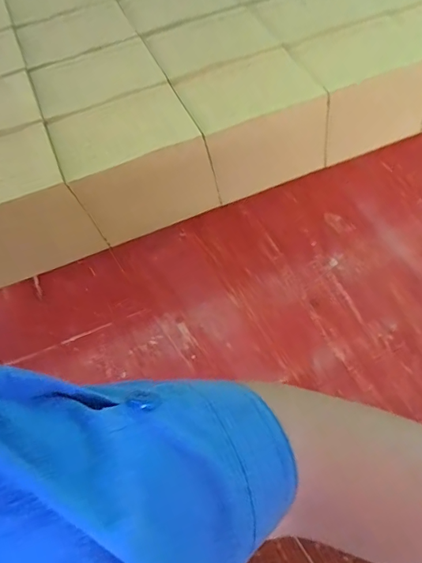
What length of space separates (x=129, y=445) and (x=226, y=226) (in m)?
0.425

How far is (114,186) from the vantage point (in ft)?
1.602

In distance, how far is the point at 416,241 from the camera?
1.774ft

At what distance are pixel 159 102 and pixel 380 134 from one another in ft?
1.017

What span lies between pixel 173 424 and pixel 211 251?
1.236ft

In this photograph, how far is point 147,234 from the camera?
57.5 cm

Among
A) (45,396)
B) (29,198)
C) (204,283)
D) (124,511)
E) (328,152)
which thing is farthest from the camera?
(328,152)

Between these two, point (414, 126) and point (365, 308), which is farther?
point (414, 126)

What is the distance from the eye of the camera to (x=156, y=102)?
56.8cm

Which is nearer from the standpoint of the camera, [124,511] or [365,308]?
[124,511]

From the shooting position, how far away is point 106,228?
54.1cm

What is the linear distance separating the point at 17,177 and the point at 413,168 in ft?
1.685

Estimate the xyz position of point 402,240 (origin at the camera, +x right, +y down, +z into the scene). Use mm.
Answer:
(239, -51, 542)

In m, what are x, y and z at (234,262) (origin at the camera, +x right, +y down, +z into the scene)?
(0.030, -0.024, 0.542)

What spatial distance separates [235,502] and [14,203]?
1.273 ft

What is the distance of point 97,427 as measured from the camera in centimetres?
17.5

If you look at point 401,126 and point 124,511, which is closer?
point 124,511

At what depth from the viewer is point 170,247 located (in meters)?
0.557

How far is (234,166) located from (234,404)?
1.269ft

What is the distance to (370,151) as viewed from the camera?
0.630 meters

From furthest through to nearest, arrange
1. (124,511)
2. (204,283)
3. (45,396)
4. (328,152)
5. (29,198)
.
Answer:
(328,152), (204,283), (29,198), (45,396), (124,511)

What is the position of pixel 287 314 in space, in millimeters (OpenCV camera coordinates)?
(88, 38, 496)

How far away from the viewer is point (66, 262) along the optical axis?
0.560 m
